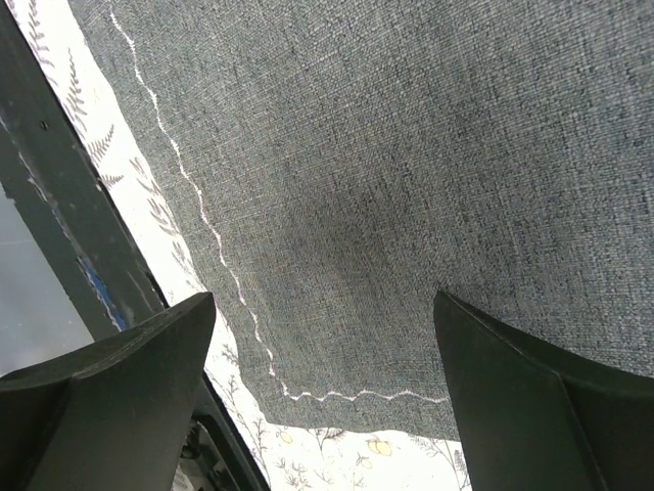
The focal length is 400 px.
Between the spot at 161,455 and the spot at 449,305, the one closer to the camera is the spot at 161,455.
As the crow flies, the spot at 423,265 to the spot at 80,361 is 11.0 centimeters.
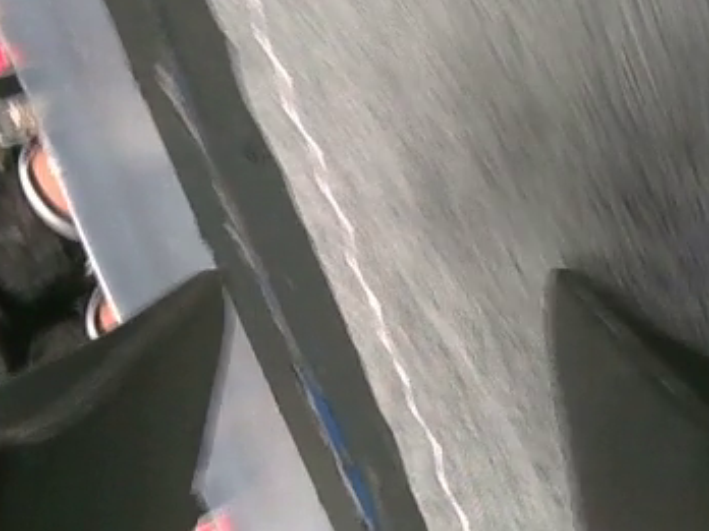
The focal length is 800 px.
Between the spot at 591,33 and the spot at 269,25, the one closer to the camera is the spot at 591,33.
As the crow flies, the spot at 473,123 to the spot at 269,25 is 8.8 centimeters.
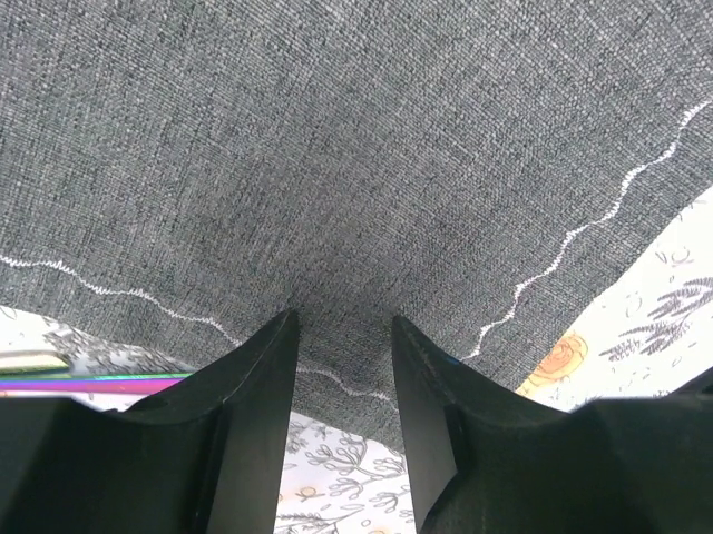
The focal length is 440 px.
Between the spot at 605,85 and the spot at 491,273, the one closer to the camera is the spot at 605,85.
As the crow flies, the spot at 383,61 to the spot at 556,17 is 4.3 centimeters.
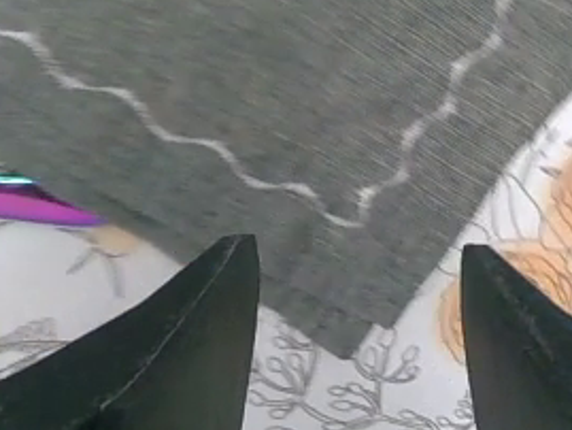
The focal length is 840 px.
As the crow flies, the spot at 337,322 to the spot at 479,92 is 7.0 centimeters.
